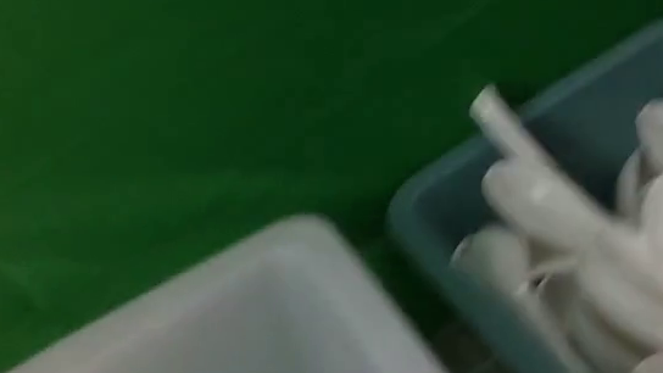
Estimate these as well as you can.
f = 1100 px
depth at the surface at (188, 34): 0.517 m
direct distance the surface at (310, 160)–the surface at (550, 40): 0.154 m
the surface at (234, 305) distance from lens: 0.529 m
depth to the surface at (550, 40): 0.614 m
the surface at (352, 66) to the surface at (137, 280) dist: 0.155 m
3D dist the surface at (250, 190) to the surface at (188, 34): 0.098 m
